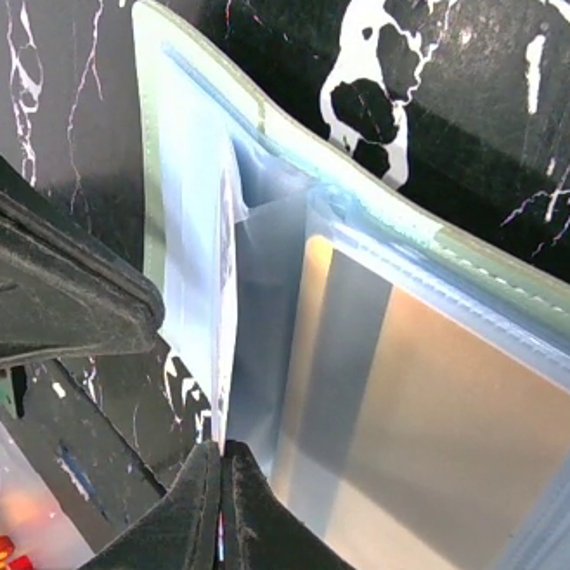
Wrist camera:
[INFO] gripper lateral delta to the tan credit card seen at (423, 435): 4.2 cm to the right
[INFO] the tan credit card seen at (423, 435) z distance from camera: 14.3 cm
